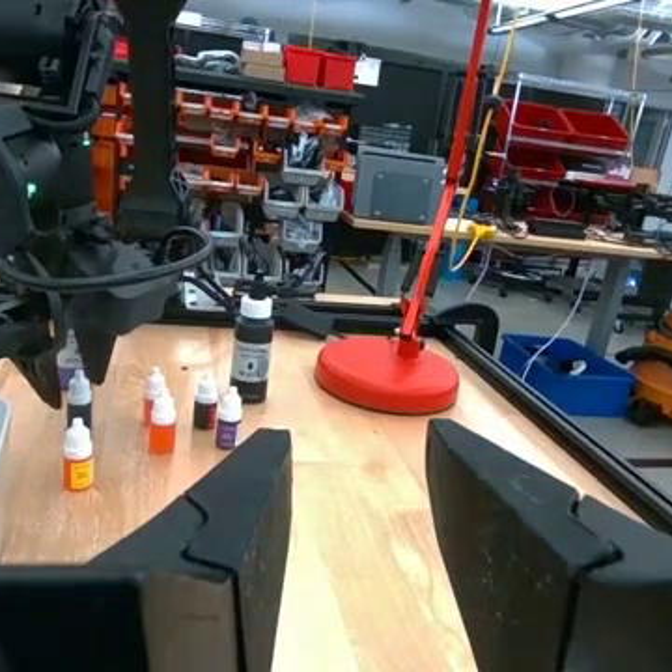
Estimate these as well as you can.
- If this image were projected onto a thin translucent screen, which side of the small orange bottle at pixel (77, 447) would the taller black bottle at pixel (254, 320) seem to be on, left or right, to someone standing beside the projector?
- right
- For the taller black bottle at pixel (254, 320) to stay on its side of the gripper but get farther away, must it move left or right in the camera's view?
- left
